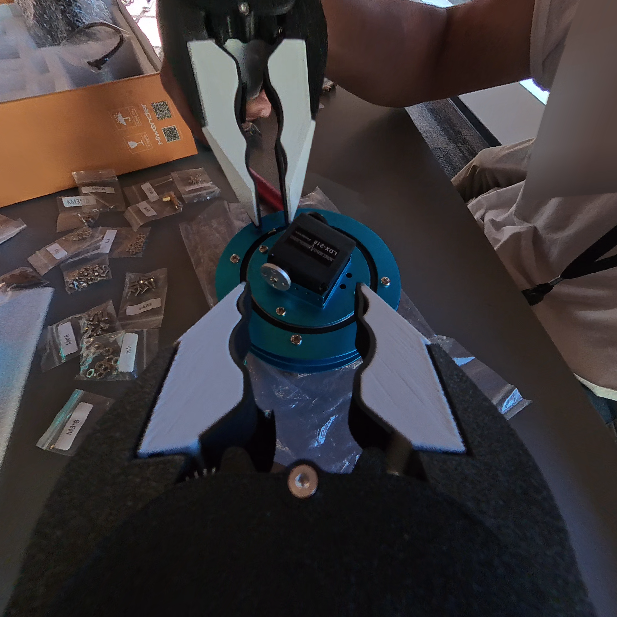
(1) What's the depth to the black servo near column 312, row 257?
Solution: Around 15 cm
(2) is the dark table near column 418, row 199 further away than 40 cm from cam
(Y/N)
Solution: N
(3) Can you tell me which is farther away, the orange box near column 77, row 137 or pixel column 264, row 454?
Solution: The orange box near column 77, row 137
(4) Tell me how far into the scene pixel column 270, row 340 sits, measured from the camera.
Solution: Around 15 cm
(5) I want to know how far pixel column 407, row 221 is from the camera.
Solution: Around 31 cm
